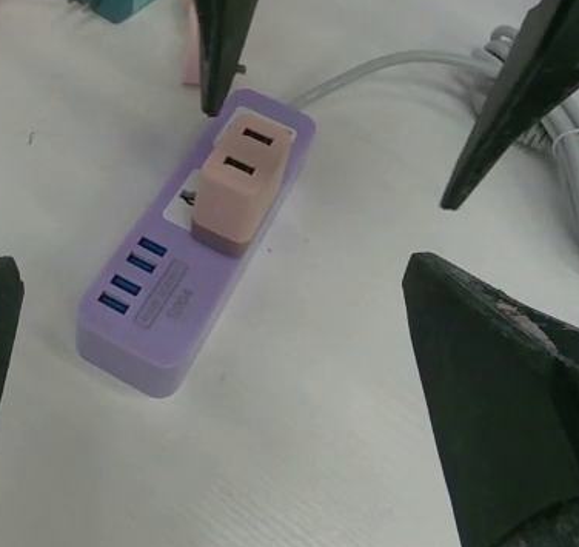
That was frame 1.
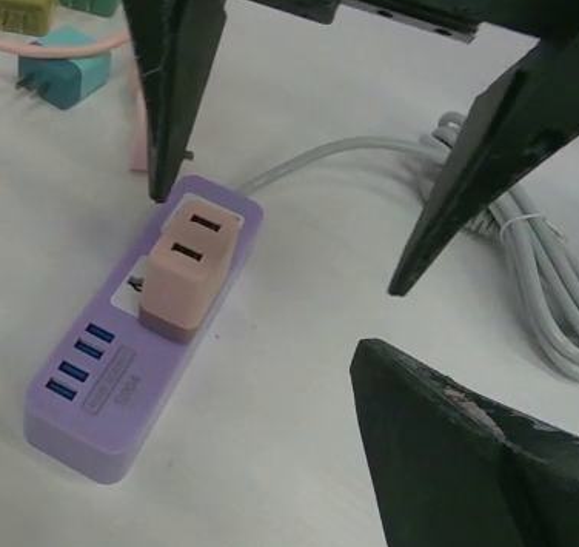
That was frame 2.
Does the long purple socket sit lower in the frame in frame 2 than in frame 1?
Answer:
Yes
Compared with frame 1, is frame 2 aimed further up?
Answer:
Yes
